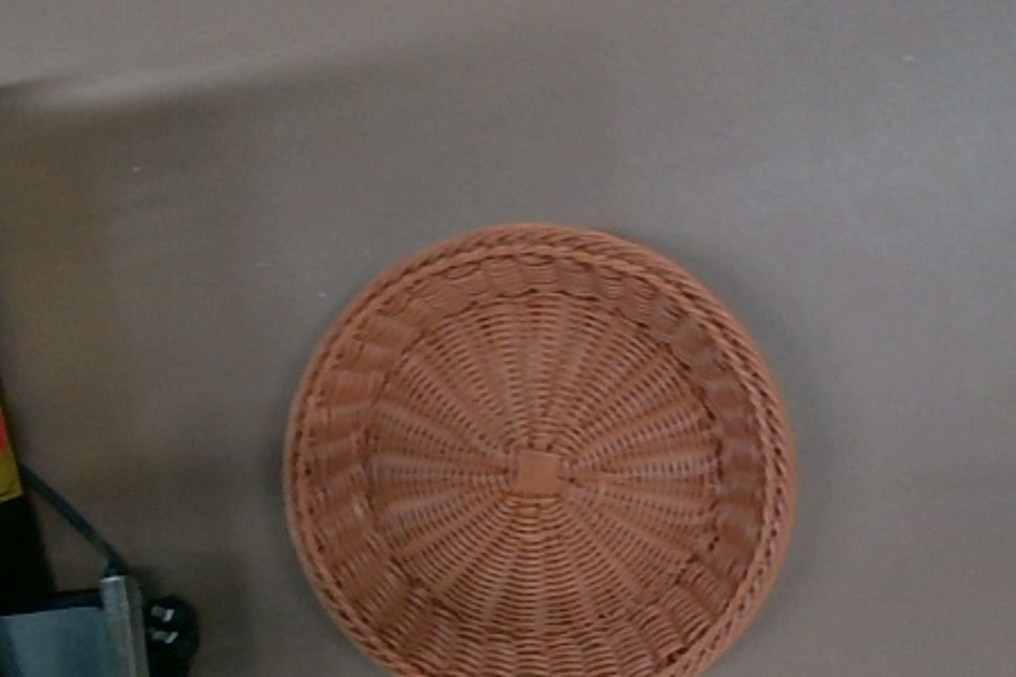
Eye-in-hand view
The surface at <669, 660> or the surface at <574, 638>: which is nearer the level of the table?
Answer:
surface at <574, 638>
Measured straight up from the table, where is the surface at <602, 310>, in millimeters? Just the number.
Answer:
16
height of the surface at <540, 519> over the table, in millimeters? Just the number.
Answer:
17
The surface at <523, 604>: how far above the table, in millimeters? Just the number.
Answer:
15
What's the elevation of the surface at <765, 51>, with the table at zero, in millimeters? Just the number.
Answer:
0
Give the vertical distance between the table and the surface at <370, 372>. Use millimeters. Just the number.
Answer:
25
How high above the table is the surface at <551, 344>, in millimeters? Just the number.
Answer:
17
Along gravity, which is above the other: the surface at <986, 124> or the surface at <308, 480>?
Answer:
surface at <308, 480>
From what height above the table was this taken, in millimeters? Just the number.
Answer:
540
